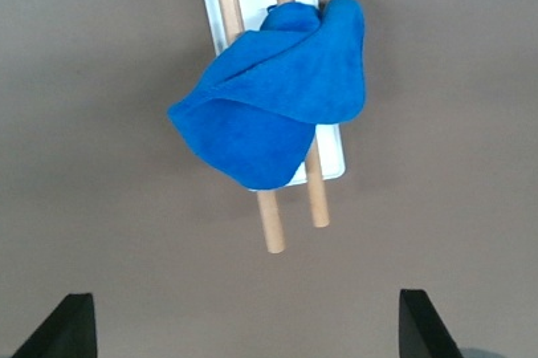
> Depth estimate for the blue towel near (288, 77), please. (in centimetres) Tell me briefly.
Relative to the camera, the blue towel near (288, 77) sits at a depth of 34.1 centimetres.
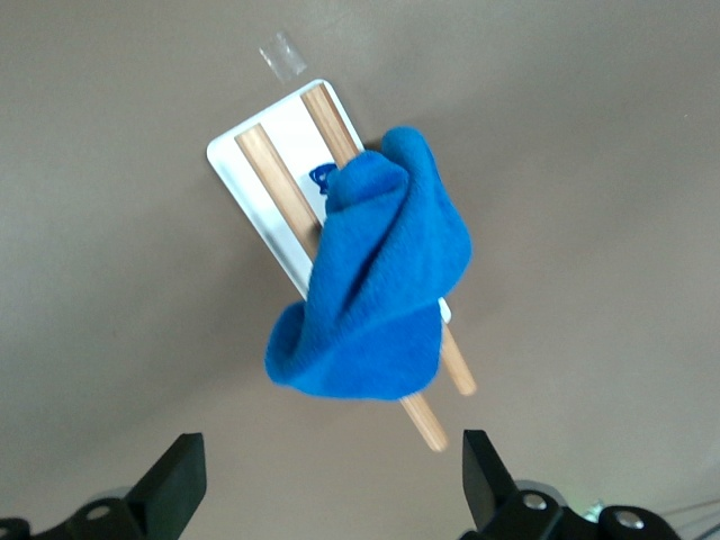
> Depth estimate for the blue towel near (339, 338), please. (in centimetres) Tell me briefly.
Relative to the camera, the blue towel near (339, 338) sits at a depth of 17.4 centimetres.
